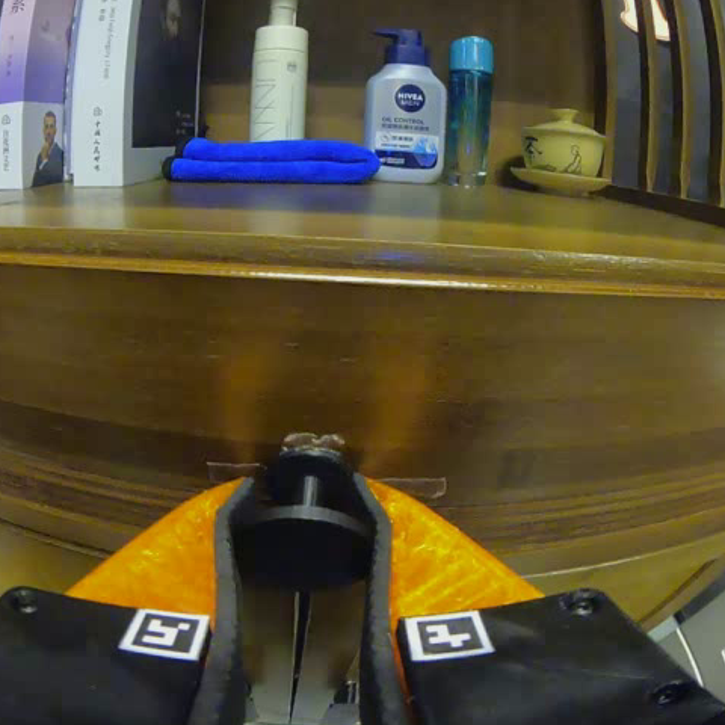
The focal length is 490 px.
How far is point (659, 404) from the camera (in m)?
0.13
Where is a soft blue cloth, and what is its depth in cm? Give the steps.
Pixel: (275, 168)
Edge pixels: (171, 161), (379, 161)
Apparent size = 379 − 171 = 208 px
True size ≈ 13.4 cm
Depth = focal length × true size ÷ apparent size = 490 × 13.4 ÷ 208 = 31.6 cm
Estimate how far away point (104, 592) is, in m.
0.07
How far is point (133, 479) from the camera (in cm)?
15.4
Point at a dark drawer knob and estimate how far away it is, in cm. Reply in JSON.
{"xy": [304, 527], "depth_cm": 10.8}
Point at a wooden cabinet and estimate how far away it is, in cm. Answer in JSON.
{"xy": [334, 361], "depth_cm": 13.5}
